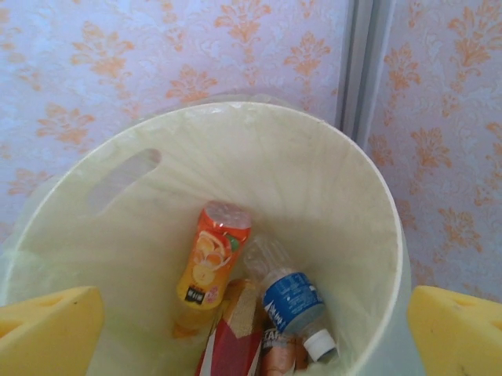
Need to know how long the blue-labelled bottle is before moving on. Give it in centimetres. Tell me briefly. Approximately 15.8 cm.
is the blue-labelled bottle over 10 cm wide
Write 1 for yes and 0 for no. 0
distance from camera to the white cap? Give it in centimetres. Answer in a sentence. It's roughly 32.6 cm from the lens.
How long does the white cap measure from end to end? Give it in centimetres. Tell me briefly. Somewhere around 3.1 cm.
